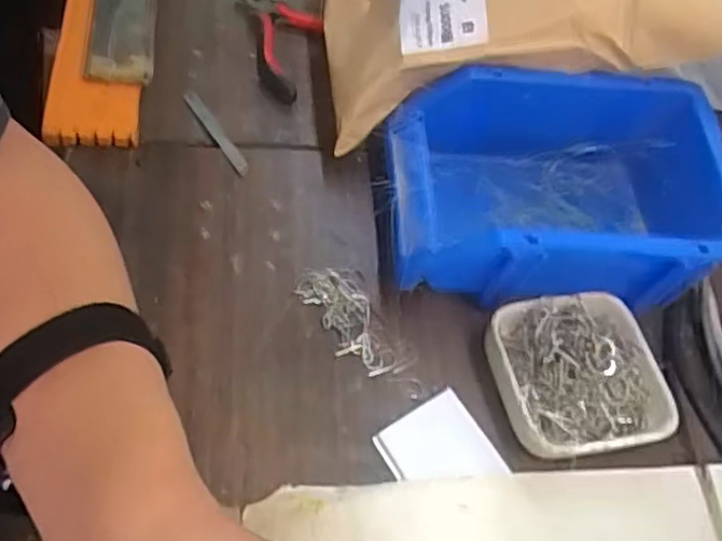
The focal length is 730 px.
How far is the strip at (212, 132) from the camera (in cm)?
49.8
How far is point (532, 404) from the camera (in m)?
0.383
